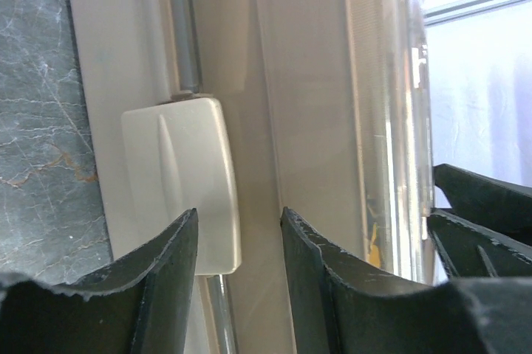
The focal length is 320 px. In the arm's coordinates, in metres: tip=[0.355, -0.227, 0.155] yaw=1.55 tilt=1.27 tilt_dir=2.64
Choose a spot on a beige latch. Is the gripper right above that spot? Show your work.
Beige latch: pixel (181, 173)
Spot straight below the gripper: (213, 217)
Gap right in the picture: about -0.007 m
Gap up in the picture: about 0.022 m
Picture right, in the arm's axes = (cos(yaw), sin(yaw)) = (cos(1.55), sin(1.55)) = (0.021, 1.000)
Picture up, in the arm's axes = (-sin(yaw), cos(yaw)) = (-1.000, 0.021)
Move = gap right * picture right + gap up * picture up = -0.007 * (0.021, 1.000) + 0.022 * (-1.000, 0.021) = (-0.022, -0.007) m
New position = tip + move = (0.355, -0.227) + (-0.022, -0.007) = (0.333, -0.234) m
Distance to move = sqrt((-0.022)^2 + (-0.007)^2) = 0.023 m
Lined up (within 0.02 m)? 0.023 >= 0.02, so no
